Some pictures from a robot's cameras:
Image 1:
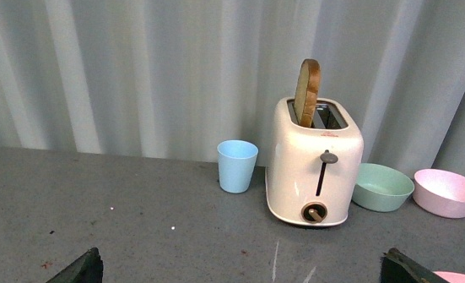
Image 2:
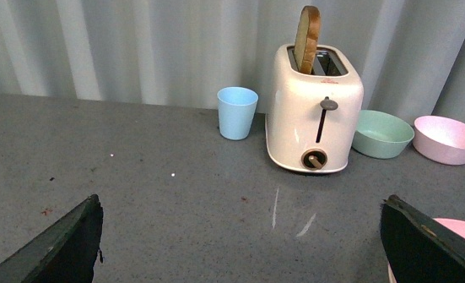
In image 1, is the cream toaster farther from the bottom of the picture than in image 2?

no

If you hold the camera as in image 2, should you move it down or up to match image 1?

up

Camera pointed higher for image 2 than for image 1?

no

